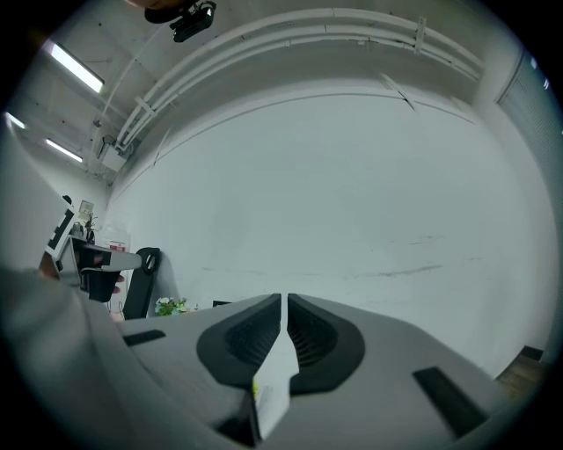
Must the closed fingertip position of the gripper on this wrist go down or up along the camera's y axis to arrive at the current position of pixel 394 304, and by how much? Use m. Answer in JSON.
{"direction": "down", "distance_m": 0.206}

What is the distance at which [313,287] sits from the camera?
0.423 meters

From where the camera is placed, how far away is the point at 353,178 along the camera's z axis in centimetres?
48.4

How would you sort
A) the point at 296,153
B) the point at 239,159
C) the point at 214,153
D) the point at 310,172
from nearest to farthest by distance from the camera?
the point at 310,172 < the point at 296,153 < the point at 239,159 < the point at 214,153

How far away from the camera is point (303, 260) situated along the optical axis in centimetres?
45.6

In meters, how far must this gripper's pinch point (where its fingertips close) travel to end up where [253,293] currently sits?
0.428

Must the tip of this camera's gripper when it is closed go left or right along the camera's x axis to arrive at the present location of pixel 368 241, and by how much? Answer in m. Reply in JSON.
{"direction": "right", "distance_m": 0.299}

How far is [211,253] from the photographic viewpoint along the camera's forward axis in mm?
566

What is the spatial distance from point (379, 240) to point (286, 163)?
50.6cm

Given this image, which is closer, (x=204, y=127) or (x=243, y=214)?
(x=243, y=214)

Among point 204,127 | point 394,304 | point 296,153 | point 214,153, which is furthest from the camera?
point 204,127

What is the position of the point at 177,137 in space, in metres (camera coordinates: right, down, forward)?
(-1.253, -1.064, 1.133)

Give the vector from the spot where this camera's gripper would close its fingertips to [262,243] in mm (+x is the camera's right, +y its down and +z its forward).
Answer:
(-76, 7, 407)

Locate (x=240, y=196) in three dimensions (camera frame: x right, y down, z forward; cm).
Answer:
(-20.4, -14.8, 60.2)

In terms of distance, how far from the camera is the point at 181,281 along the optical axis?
579 millimetres

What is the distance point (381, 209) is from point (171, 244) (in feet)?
3.579

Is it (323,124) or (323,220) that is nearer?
(323,220)

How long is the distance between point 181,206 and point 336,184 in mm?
892

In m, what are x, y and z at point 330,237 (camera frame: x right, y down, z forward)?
(0.164, 0.035, 0.452)

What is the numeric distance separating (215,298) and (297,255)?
0.411 m

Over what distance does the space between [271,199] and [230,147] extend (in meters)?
0.517

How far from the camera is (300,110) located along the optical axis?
2.212ft

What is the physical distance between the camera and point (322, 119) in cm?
61.1

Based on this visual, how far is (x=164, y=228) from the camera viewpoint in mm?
729

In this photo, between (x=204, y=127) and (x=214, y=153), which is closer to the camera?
(x=214, y=153)

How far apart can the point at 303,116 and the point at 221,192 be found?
25.80 inches

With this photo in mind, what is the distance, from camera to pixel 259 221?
0.542 meters
